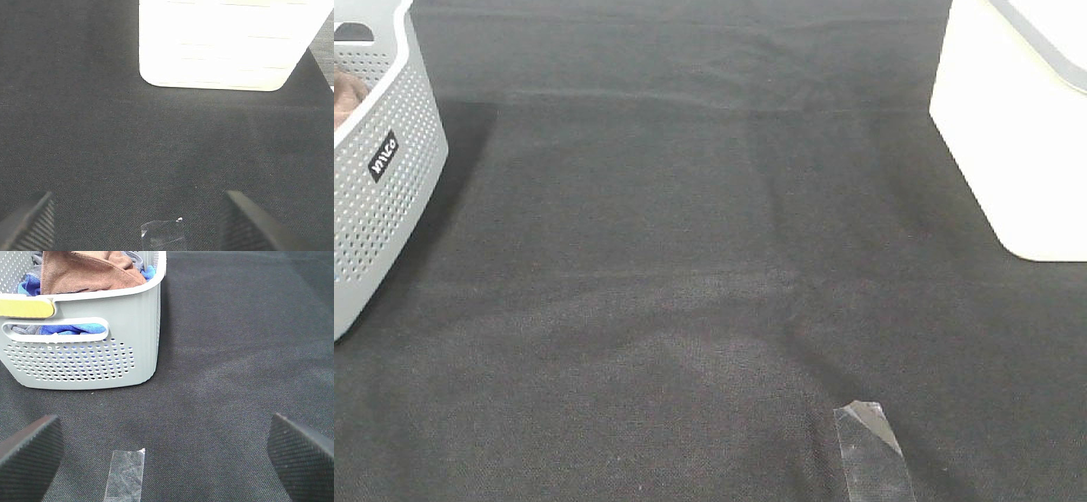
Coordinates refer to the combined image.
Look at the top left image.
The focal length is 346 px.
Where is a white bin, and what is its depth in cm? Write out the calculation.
Pixel: (226, 49)
Edges: (139, 31), (318, 31)
Size in pixels = 318 − 139 = 179 px
Actual size ≈ 20.6 cm
Depth = focal length × actual size / size in pixels = 346 × 20.6 / 179 = 39.8 cm
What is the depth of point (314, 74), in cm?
51.5
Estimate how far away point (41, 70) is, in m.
0.497
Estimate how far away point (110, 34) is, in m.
0.554
